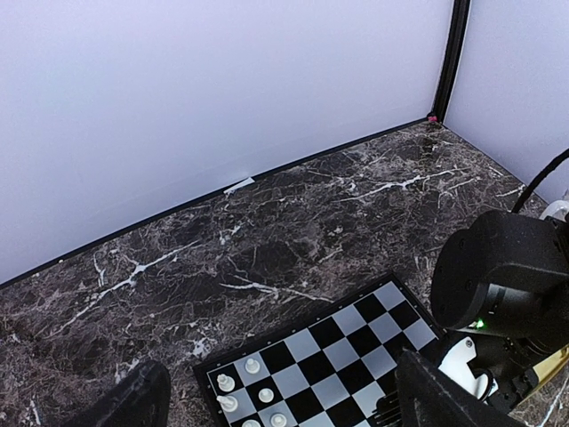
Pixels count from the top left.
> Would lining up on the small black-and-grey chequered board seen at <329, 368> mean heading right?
yes
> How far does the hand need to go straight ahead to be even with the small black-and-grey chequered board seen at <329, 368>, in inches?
5.7in
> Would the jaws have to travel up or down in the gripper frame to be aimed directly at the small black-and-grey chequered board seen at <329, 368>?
down
